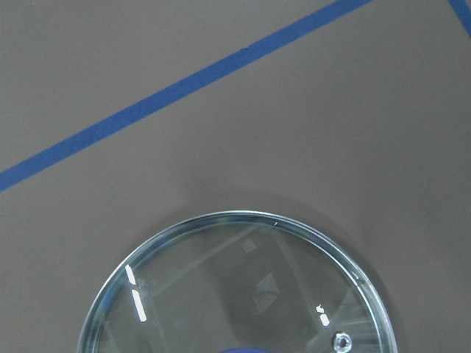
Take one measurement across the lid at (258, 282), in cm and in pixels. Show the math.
Physical span ≈ 15.3 cm
Edge pixels: (106, 282), (369, 282)
Apparent span = 369 − 106 = 263 px
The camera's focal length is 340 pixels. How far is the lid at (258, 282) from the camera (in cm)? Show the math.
Distance from the camera = focal length × physical span / apparent span = 340 × 15.3 / 263 = 19.8 cm
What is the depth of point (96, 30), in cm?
20.7
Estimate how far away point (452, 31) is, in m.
0.215
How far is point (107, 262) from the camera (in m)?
0.197
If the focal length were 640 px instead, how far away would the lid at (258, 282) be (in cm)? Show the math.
Distance from the camera = focal length × physical span / apparent span = 640 × 15.3 / 263 = 37.2 cm
